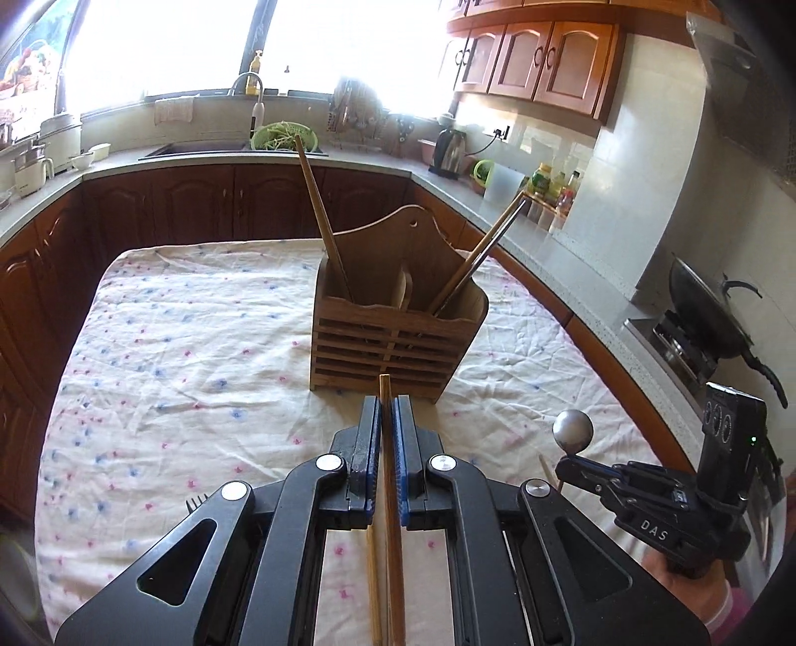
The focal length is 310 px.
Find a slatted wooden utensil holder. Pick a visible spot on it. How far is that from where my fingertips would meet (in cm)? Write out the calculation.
Where the fingertips would meet: at (382, 406), depth ≈ 13.1 cm
Slatted wooden utensil holder: at (354, 335), depth ≈ 26.6 cm
Forward = object depth - fingertip depth = 26.6 - 13.1 = 13.5 cm
Right of the fingertips ≈ -2.4 cm
Down from the fingertips ≈ -2.7 cm
Total distance = √(forward² + right² + down²) = √(13.5² + (-2.4)² + (-2.7)²) = 14.0 cm
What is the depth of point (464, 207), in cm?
88.5
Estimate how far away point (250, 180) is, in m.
0.997
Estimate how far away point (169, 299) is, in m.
0.354
